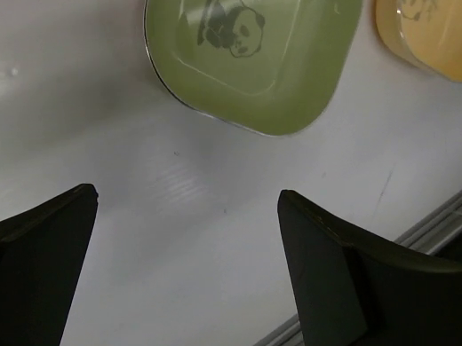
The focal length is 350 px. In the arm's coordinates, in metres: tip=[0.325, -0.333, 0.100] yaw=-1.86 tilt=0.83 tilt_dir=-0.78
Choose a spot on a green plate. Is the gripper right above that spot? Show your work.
Green plate: at (253, 19)
Where the gripper would land: (130, 162)
Gap right in the picture ≈ 0.088 m
Gap up in the picture ≈ 0.094 m
Picture right, in the arm's axes = (cos(yaw), sin(yaw)) = (cos(-1.86), sin(-1.86)) = (-0.285, -0.958)
Picture up, in the arm's axes = (-sin(yaw), cos(yaw)) = (0.958, -0.285)
Move = gap right × picture right + gap up × picture up = 0.088 × (-0.285, -0.958) + 0.094 × (0.958, -0.285) = (0.065, -0.111) m
New position = tip + move = (0.325, -0.333) + (0.065, -0.111) = (0.390, -0.444) m
Distance to move = √(0.065² + (-0.111)²) = 0.129 m
Lined up (within 0.02 m)? 0.129 ≥ 0.02, so no
